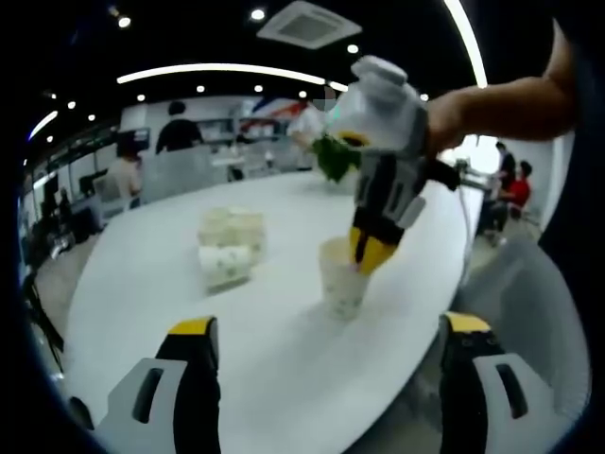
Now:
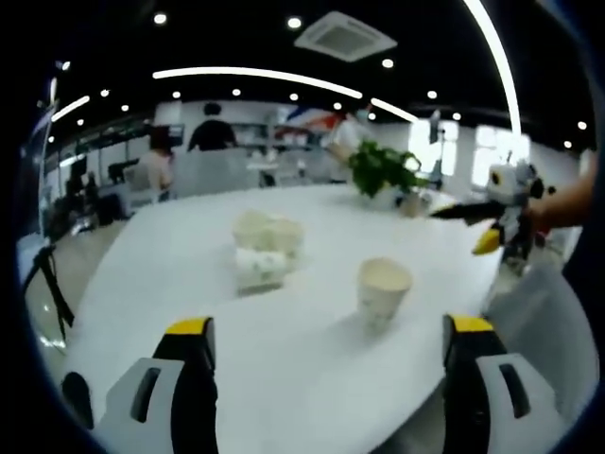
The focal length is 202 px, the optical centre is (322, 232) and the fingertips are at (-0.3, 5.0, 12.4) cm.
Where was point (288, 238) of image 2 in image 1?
[251, 231]
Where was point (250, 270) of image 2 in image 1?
[215, 268]
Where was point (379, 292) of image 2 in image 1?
[343, 277]
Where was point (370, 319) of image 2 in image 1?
[334, 305]
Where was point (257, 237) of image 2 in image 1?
[221, 234]
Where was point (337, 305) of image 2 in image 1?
[303, 293]
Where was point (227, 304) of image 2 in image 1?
[198, 304]
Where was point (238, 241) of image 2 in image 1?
[202, 240]
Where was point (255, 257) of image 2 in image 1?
[219, 255]
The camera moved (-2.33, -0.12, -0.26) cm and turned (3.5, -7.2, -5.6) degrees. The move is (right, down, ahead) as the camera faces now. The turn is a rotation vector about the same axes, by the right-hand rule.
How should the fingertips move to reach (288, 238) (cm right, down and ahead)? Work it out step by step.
Match in image 1: (251, 231)
Lens distortion: too large to triangulate
Estimated depth ≈ 35.5 cm
Right of the camera = (x - centre x) · depth / focal length = (288 - 322) · 35.5 / 202 = -6.0 cm
Down from the camera = (y - centre y) · depth / focal length = (238 - 232) · 35.5 / 202 = 1.1 cm
From the fingertips = (right, down, depth) - fingertips = (-6.0, 1.1, 35.5) - (-0.3, 5.0, 12.4) = (-5.7, -3.9, 23.1) cm
Would the fingertips close on that exact spot? no
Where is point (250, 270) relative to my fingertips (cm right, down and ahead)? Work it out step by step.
Match in image 1: (215, 268)
Lens distortion: too large to triangulate
Estimated depth ≈ 29.6 cm
Right of the camera ≈ -11.2 cm
Down from the camera ≈ 6.0 cm
From the fingertips = (right, down, depth) - fingertips = (-11.2, 6.0, 29.6) - (-0.3, 5.0, 12.4) = (-10.9, 1.0, 17.2) cm
Would the fingertips close on that exact spot? no
